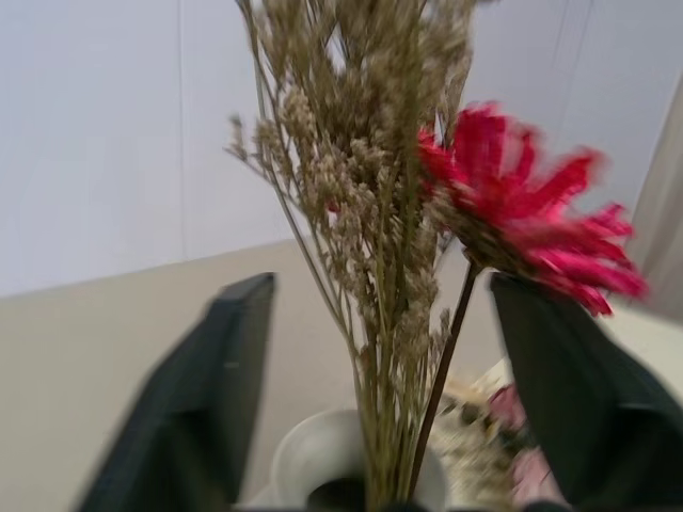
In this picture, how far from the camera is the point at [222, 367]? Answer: roughly 6.8 cm
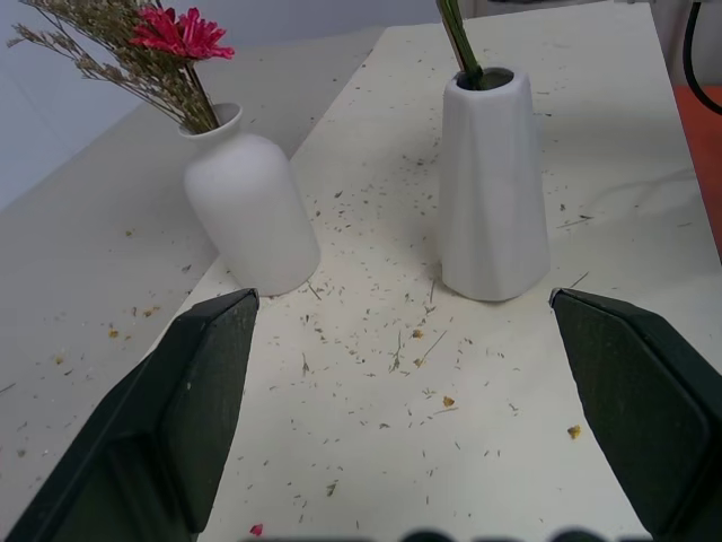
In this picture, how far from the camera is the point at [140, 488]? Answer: roughly 6.0 cm
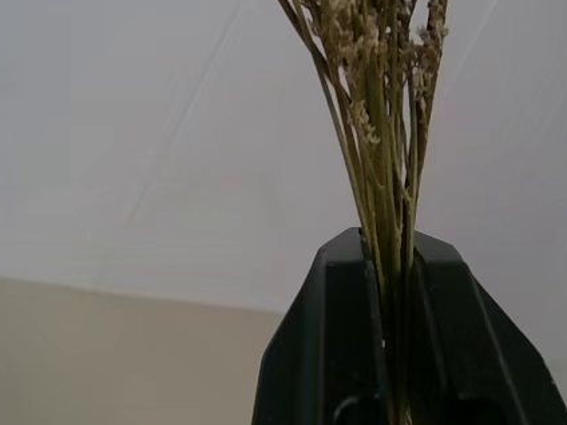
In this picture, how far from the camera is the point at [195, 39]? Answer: roughly 51.8 cm
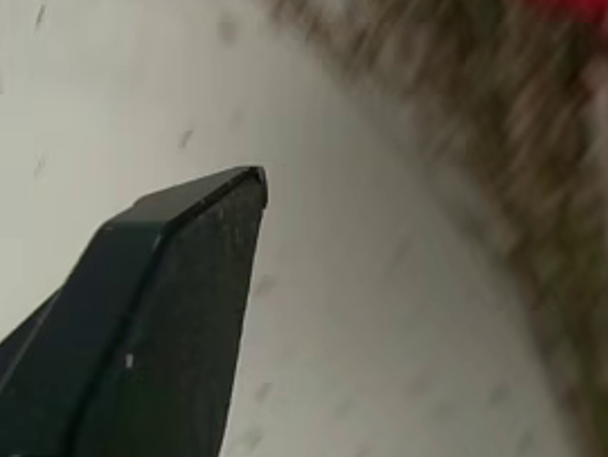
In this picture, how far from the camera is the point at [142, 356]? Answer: roughly 7.4 cm
